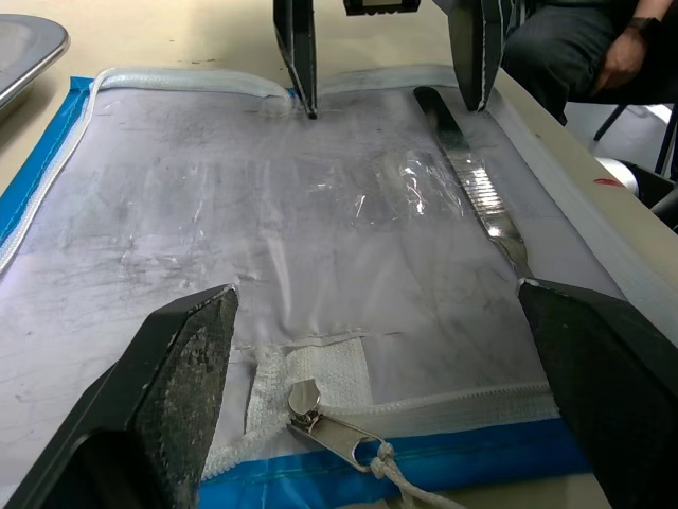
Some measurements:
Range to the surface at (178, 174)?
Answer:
140 mm.
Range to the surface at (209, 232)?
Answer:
122 mm.
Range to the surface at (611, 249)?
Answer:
122 mm.
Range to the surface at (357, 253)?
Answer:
118 mm.
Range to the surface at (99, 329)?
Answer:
100 mm.
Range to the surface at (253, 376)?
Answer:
93 mm.
